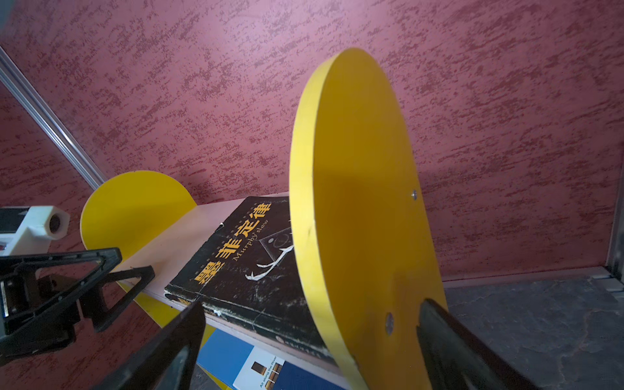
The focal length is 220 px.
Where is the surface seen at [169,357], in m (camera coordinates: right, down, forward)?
(-0.045, 0.051, 0.072)

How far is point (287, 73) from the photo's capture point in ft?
1.38

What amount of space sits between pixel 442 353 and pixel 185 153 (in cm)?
62.6

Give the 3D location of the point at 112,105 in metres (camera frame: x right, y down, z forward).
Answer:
(-0.493, -0.197, 0.554)

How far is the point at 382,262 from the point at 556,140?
485mm

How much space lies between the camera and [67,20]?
0.48 meters

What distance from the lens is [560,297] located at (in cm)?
43.7

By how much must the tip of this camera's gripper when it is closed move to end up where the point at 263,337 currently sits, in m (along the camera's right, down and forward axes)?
(-0.029, 0.043, 0.054)

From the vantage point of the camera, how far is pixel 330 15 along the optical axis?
36.6 centimetres

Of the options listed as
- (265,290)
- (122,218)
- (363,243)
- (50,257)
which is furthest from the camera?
(122,218)

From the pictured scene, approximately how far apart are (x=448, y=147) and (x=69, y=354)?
1005 millimetres

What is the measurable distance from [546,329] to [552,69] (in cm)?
42.9

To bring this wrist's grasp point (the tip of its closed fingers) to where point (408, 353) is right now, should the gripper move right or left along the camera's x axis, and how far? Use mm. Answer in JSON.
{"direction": "right", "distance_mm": 67}

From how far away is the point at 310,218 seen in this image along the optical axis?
82 millimetres

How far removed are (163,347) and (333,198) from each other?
0.247ft

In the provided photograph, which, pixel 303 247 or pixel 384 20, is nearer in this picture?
pixel 303 247

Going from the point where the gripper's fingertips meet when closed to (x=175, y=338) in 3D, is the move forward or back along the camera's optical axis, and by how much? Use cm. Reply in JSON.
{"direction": "back", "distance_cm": 1.9}

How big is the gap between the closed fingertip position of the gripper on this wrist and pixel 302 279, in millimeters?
20

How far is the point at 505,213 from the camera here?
461mm

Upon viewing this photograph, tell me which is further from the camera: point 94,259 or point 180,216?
point 180,216

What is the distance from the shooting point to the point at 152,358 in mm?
65

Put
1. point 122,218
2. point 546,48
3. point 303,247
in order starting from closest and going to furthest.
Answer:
point 303,247 → point 546,48 → point 122,218

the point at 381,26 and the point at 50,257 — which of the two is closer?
the point at 50,257

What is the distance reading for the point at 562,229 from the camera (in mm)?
453

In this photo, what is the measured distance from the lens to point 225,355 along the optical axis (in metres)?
0.47

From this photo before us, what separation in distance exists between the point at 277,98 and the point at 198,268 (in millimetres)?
334

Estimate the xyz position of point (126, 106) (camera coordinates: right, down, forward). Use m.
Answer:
(-0.450, -0.192, 0.543)
